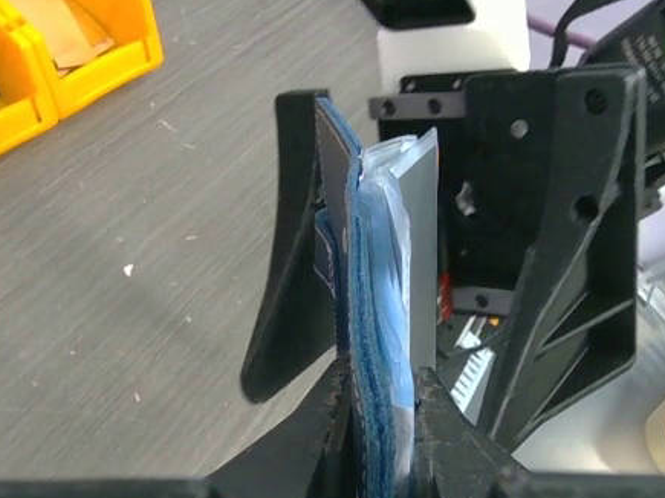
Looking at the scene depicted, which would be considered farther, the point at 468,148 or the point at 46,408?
the point at 46,408

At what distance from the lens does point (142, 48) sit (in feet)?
1.990

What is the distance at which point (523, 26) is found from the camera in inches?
9.48

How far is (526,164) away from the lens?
226 millimetres

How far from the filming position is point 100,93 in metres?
0.582

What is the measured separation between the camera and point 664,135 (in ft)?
0.878

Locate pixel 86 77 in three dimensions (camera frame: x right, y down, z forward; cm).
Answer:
(-19.8, -13.9, 56.4)

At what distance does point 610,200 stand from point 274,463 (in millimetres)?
150

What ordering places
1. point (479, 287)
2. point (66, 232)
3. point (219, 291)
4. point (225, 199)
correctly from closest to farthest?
point (479, 287) < point (66, 232) < point (219, 291) < point (225, 199)

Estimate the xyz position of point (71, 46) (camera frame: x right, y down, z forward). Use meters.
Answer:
(-0.222, -0.173, 0.597)

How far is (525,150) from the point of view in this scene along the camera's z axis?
22.4 cm

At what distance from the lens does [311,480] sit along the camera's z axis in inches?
3.06

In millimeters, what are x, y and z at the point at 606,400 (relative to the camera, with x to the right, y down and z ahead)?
(340, 188, 781)

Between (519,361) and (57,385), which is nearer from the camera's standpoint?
(519,361)

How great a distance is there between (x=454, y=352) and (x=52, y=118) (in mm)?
430

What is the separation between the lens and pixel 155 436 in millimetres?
509

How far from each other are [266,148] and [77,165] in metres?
0.185

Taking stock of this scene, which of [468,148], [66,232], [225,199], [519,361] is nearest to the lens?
[519,361]

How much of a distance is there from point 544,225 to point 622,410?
698mm

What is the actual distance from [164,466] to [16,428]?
0.106 metres

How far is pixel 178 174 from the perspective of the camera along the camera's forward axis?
618mm

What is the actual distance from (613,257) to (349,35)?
26.29 inches

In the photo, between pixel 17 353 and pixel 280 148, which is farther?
pixel 17 353
